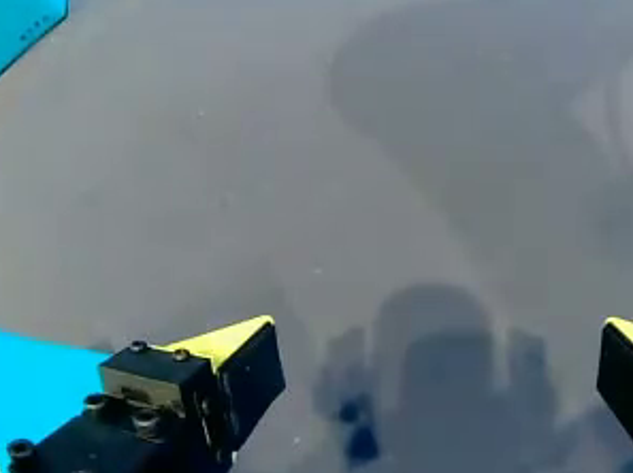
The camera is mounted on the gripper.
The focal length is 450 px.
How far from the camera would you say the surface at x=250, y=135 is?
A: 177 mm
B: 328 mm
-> B
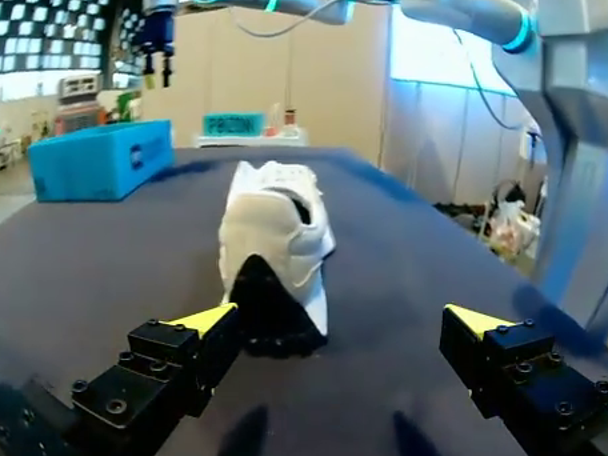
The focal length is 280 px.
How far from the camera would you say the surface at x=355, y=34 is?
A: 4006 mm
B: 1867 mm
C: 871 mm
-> B
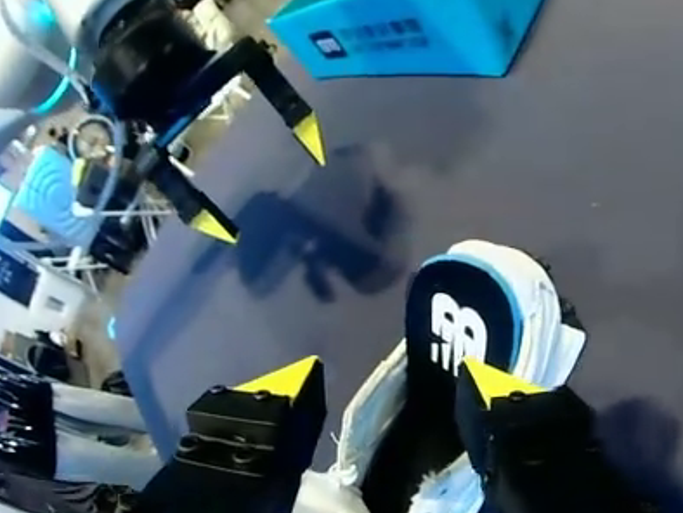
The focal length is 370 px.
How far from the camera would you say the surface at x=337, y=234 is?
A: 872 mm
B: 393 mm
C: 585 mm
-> B
